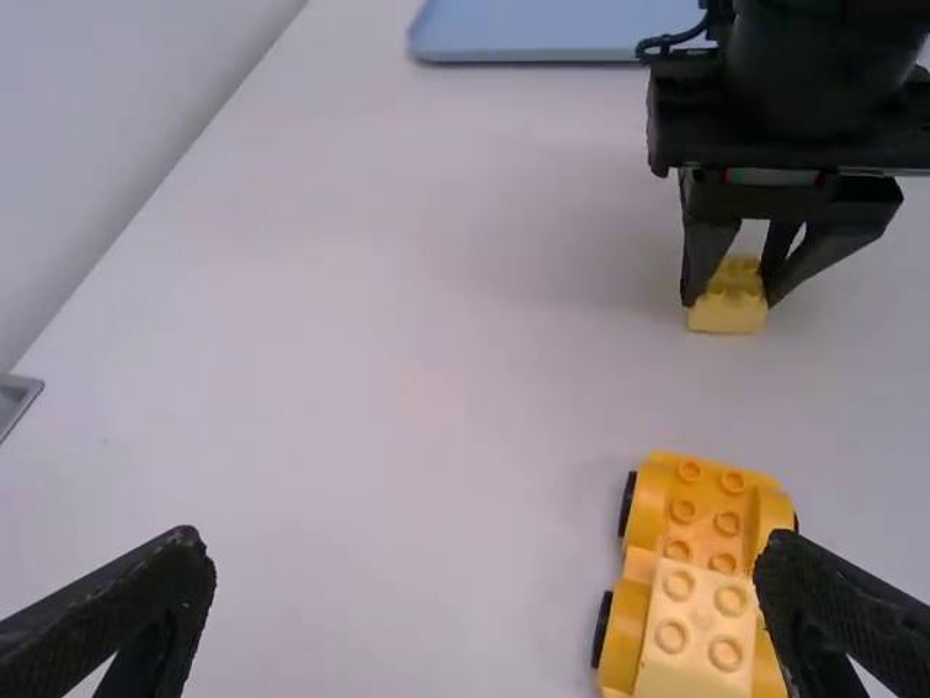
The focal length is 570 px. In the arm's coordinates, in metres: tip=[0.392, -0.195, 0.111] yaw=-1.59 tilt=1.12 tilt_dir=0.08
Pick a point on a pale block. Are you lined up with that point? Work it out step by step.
Pale block: pixel (698, 640)
Spot straight below the gripper: (555, 681)
Gap right in the image ~ 0.047 m
Gap up in the image ~ 0.006 m
Image right, in the arm's axes = (cos(yaw), sin(yaw)) = (cos(-1.59), sin(-1.59)) = (-0.019, -1.000)
Image up, in the arm's axes = (-sin(yaw), cos(yaw)) = (1.000, -0.019)
Move = gap right * image right + gap up * image up = 0.047 * (-0.019, -1.000) + 0.006 * (1.000, -0.019) = (0.005, -0.047) m
Target = tip + move = (0.392, -0.195) + (0.005, -0.047) = (0.397, -0.242) m
Distance to move = sqrt(0.005**2 + (-0.047)**2) = 0.047 m
Lined up (within 0.02 m)? 0.047 >= 0.02, so no
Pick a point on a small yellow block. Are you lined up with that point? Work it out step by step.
Small yellow block: pixel (727, 311)
Spot straight below the gripper: (555, 681)
Gap right in the image ~ 0.094 m
Gap up in the image ~ 0.147 m
Image right, in the arm's axes = (cos(yaw), sin(yaw)) = (cos(-1.59), sin(-1.59)) = (-0.019, -1.000)
Image up, in the arm's axes = (-sin(yaw), cos(yaw)) = (1.000, -0.019)
Move = gap right * image right + gap up * image up = 0.094 * (-0.019, -1.000) + 0.147 * (1.000, -0.019) = (0.145, -0.097) m
Target = tip + move = (0.392, -0.195) + (0.145, -0.097) = (0.537, -0.292) m
Distance to move = sqrt(0.145**2 + (-0.097)**2) = 0.174 m
Lined up (within 0.02 m)? 0.174 >= 0.02, so no
